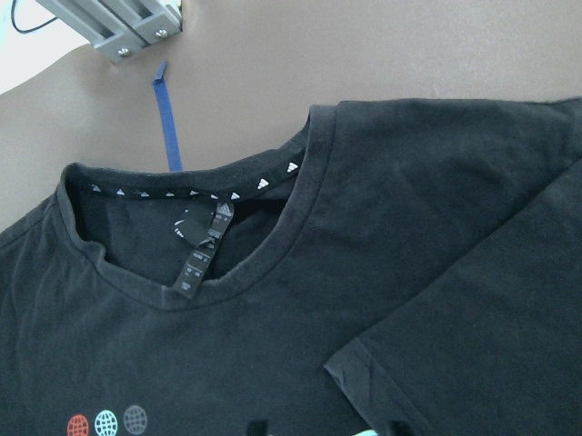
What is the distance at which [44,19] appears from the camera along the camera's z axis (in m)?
0.362

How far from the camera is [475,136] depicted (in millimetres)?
218

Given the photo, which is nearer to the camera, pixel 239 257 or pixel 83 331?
pixel 239 257

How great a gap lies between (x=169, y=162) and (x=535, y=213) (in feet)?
0.738

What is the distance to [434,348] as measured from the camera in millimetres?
214

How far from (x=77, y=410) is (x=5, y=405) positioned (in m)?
0.061

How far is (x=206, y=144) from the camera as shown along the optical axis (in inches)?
11.24

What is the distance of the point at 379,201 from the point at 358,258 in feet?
0.111

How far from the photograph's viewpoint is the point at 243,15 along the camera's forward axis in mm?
296

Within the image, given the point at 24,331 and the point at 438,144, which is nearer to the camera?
the point at 438,144

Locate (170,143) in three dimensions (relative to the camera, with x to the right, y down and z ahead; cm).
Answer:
(-8.5, -5.2, 29.5)

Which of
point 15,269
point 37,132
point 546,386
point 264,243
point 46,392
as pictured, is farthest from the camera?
point 37,132

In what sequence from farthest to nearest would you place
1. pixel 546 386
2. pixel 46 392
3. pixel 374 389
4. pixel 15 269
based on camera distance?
pixel 15 269
pixel 46 392
pixel 374 389
pixel 546 386

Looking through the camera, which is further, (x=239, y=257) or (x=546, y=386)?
(x=239, y=257)

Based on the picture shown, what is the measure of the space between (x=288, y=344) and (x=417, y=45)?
19.3cm

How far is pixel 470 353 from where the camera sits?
0.208m

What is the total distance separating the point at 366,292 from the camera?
23.0 centimetres

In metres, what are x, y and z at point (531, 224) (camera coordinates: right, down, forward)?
(0.118, 0.004, 0.207)

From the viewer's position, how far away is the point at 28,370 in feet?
0.956

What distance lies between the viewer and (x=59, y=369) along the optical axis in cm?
28.3

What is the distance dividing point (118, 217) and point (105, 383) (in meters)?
0.110

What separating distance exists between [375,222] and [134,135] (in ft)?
0.615

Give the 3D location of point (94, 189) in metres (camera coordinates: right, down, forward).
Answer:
(-0.141, -0.019, 0.299)
